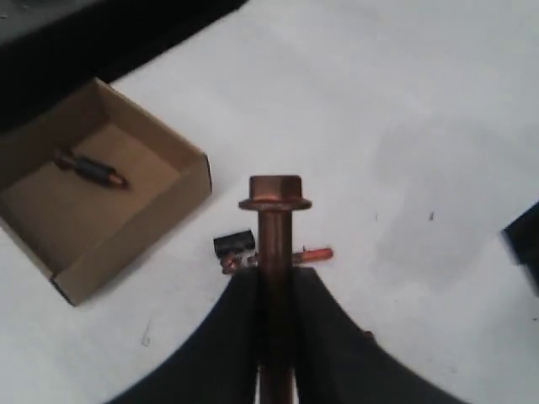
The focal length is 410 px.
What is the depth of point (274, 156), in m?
0.363
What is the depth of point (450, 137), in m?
0.370
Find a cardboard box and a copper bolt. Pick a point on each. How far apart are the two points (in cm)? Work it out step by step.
Cardboard box: pixel (198, 180), depth ≈ 31.8 cm
Copper bolt: pixel (274, 220), depth ≈ 10.7 cm
Gap in the image plane ≈ 5.8 cm
Depth gap = 31.8 - 10.7 = 21.1 cm
Distance = √(gap in the image plane² + depth gap²) = √(5.8² + 21.1²) = 21.9 cm
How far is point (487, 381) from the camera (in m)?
0.275
